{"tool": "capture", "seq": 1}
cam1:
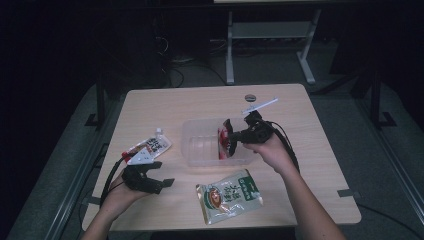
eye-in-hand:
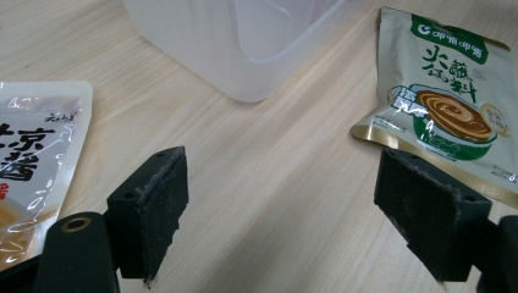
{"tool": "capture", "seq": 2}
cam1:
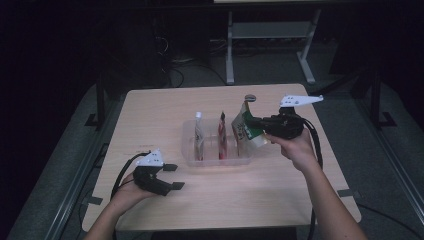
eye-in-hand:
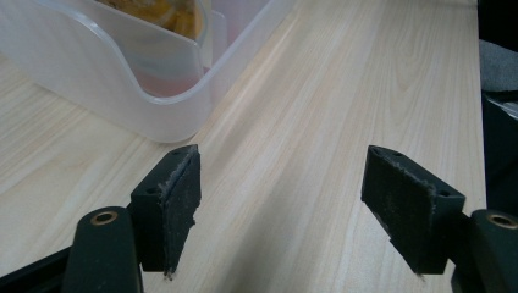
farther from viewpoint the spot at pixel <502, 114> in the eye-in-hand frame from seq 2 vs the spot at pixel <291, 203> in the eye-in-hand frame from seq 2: the spot at pixel <502, 114> in the eye-in-hand frame from seq 2
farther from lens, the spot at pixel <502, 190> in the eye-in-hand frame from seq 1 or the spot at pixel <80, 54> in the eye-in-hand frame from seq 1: the spot at pixel <80, 54> in the eye-in-hand frame from seq 1
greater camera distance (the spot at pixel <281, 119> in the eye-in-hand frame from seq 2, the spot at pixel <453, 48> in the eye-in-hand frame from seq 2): the spot at pixel <453, 48> in the eye-in-hand frame from seq 2
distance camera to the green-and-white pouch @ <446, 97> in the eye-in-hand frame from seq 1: 0.19 m
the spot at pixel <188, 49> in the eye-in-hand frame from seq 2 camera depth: 0.13 m
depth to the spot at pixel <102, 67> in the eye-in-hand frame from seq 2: 0.11 m
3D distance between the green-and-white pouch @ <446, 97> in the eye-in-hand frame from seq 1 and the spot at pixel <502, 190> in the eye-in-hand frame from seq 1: 0.07 m
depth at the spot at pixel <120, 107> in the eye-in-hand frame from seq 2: 0.14 m
